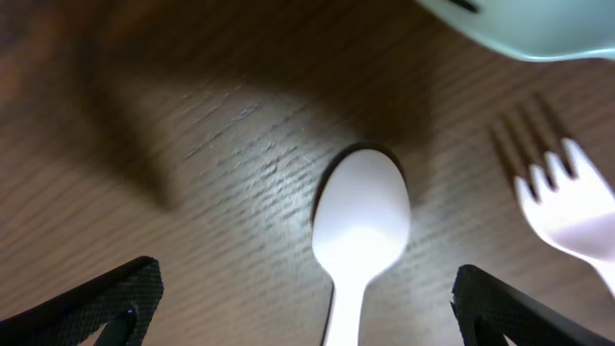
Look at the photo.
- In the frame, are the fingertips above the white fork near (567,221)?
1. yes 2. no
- 2
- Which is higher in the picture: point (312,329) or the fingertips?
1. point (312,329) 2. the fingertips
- 2
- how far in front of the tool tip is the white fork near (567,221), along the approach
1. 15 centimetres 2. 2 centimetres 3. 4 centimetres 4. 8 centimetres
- 2
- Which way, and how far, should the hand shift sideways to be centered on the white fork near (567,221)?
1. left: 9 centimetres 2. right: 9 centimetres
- 2
